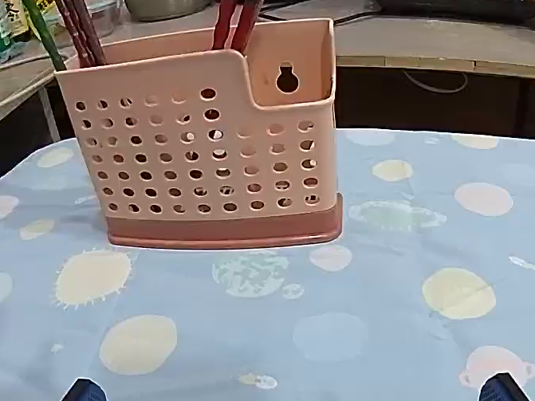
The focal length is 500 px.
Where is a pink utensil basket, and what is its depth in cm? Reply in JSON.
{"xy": [205, 148], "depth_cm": 31.4}
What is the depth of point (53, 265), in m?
0.360
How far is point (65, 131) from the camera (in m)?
0.744
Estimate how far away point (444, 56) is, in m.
0.582
